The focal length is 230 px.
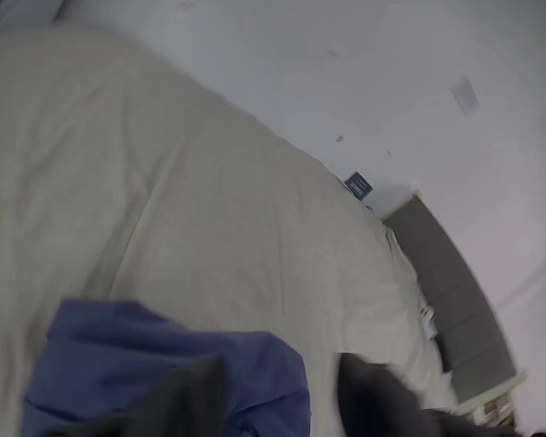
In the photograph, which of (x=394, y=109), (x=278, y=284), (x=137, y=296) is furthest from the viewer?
(x=394, y=109)

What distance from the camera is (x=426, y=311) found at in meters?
0.830

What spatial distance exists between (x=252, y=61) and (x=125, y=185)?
930mm

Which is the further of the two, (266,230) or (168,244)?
(266,230)

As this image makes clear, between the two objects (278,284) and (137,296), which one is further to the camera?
(278,284)

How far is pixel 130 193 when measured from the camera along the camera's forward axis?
238 mm

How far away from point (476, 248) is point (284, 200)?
88.47 inches

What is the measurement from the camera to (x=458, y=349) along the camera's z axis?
635mm

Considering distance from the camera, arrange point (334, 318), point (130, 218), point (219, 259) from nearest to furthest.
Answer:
point (130, 218) → point (219, 259) → point (334, 318)

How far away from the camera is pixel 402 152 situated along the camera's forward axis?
1.179 metres

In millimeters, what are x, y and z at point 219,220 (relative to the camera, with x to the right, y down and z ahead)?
(-76, 2, 323)

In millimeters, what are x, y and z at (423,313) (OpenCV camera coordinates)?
(669, 399, 824)

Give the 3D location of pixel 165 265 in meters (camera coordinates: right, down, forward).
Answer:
(-0.109, 0.045, 0.216)

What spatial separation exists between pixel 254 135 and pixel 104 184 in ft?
1.788

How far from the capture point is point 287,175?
0.670 meters

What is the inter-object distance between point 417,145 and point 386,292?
0.933m

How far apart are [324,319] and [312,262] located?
12.0cm

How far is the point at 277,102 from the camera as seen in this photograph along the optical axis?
40.01 inches

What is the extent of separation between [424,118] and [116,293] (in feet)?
4.737

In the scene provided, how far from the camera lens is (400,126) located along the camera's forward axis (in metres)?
1.086

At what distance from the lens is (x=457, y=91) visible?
3.014 feet

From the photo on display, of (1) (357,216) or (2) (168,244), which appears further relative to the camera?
(1) (357,216)

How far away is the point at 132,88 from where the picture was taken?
0.374 m
